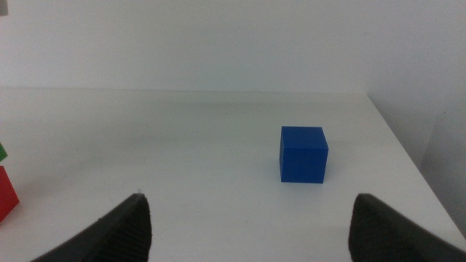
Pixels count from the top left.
**Is the blue cube at 303,143 small enough across to fit a 0.032 m opening? Write 1 for yes and 0 for no.**
0

**Along the viewing direction, how far away is the blue cube at 303,143 in meters? Roughly is fine.**
The blue cube at 303,143 lies at roughly 0.37 m from the camera.

**How far is the red cube at 9,197 from me, looking through this camera in meters? Roughly is fine.**
The photo places the red cube at 9,197 at a depth of 0.35 m.

